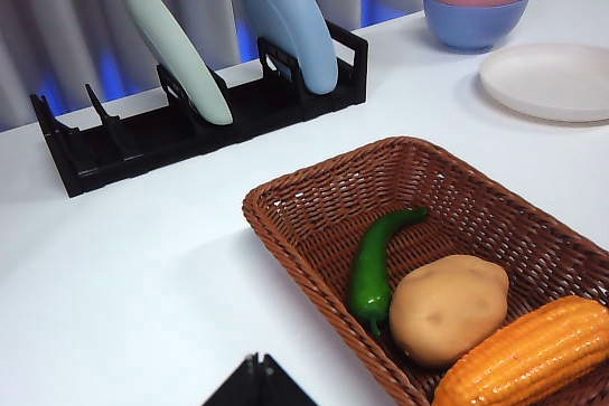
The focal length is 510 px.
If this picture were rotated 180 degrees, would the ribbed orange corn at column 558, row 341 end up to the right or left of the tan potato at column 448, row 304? left
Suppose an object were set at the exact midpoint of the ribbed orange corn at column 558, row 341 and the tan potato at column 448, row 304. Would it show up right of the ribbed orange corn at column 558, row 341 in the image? no
